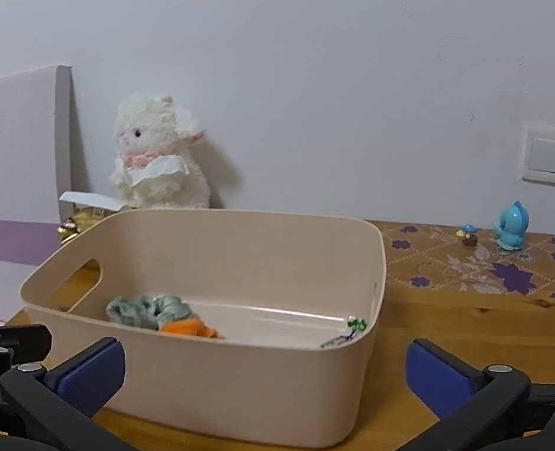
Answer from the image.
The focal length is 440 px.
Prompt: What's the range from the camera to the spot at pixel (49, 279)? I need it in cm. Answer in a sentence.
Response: Seen from the camera, the spot at pixel (49, 279) lies at a depth of 37.9cm.

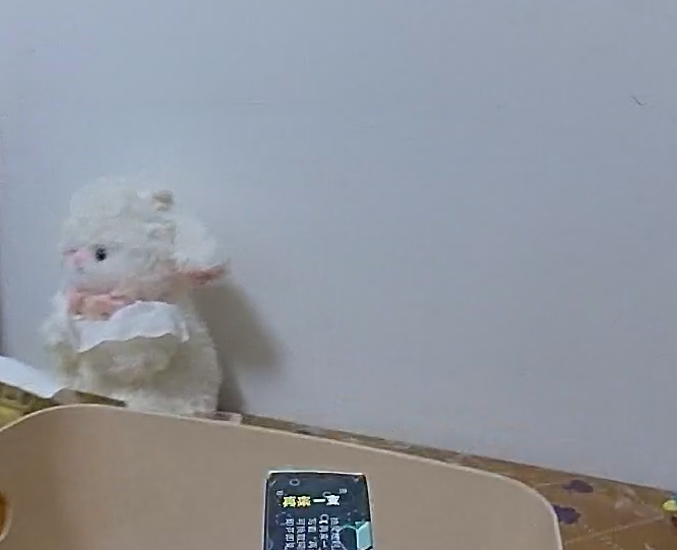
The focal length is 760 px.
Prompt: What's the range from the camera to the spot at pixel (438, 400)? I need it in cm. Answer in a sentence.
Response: Seen from the camera, the spot at pixel (438, 400) lies at a depth of 67.2cm.

